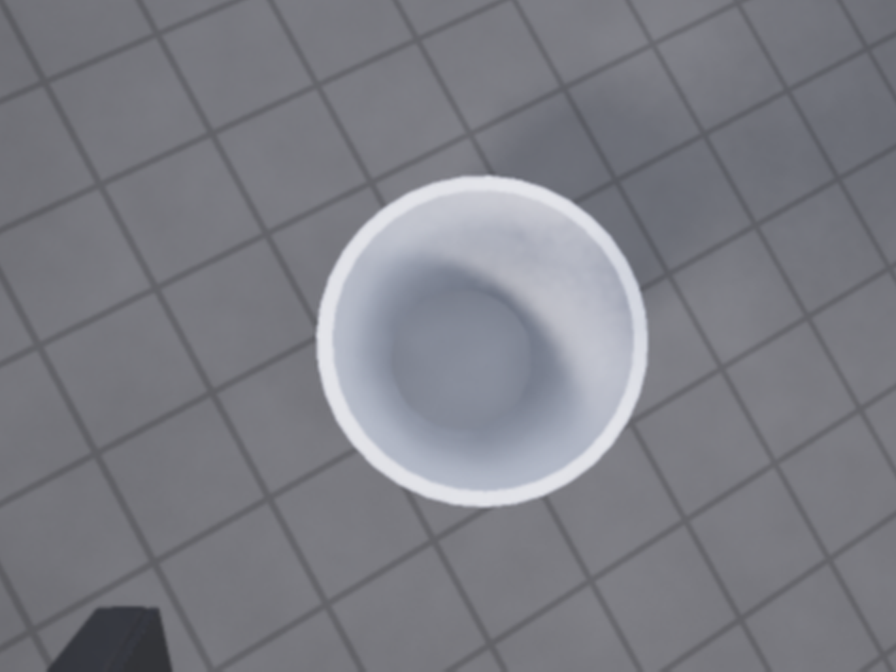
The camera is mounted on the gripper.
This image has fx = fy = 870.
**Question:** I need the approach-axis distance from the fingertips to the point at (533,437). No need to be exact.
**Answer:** 121 millimetres

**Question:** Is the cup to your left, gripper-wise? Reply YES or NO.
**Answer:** YES

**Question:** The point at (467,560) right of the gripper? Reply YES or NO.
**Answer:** NO

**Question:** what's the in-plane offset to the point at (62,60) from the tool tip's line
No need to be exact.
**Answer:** Left: 152 millimetres / up: 48 millimetres

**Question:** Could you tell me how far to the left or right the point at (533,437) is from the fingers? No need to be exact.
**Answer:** Left: 4 millimetres

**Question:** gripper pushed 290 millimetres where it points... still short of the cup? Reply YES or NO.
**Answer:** NO

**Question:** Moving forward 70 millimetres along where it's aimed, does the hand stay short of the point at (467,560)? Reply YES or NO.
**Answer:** YES

